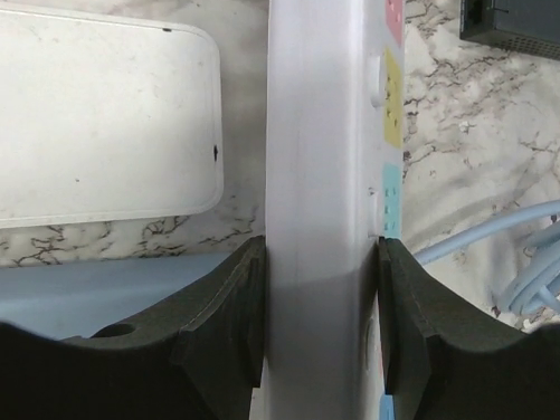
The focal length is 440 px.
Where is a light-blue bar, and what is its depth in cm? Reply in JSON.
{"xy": [84, 295], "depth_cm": 14.3}
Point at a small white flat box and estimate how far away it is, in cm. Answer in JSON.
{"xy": [95, 126], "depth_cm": 14.6}
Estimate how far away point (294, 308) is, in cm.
12.6
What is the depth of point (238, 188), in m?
0.194
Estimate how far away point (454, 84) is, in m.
0.249
